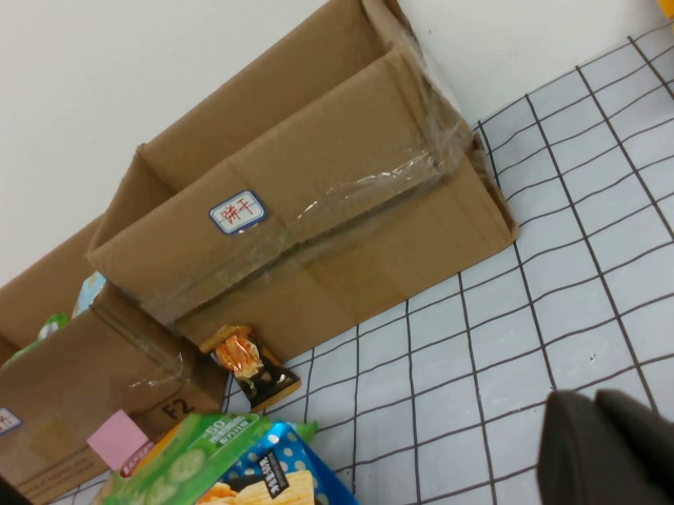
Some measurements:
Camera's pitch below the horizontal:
31 deg
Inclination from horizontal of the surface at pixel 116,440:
78 deg
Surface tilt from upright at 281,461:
66 deg
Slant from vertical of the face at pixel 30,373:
1 deg
